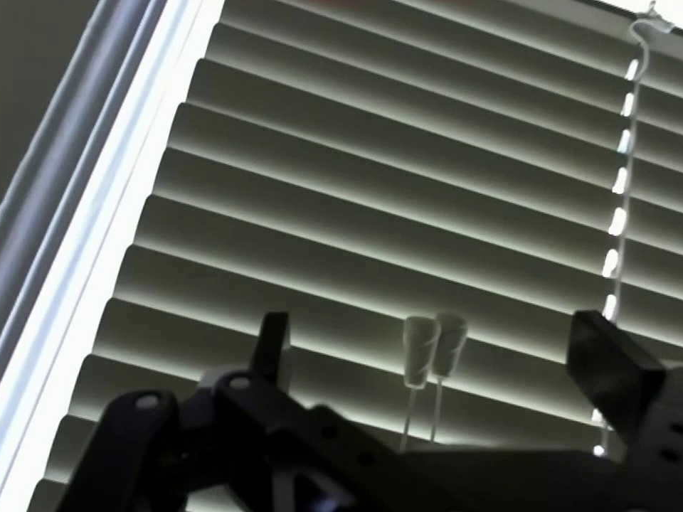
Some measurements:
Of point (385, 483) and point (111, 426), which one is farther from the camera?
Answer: Point (111, 426)
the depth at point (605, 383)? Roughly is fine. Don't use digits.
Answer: Fourteen centimetres
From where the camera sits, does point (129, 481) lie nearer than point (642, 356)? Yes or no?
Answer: Yes
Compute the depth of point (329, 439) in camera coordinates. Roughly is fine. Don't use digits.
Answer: Nine centimetres
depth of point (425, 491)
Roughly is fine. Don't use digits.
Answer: Eight centimetres
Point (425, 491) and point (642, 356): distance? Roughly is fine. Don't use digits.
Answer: Eight centimetres
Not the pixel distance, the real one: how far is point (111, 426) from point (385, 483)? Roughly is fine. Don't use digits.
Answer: Five centimetres
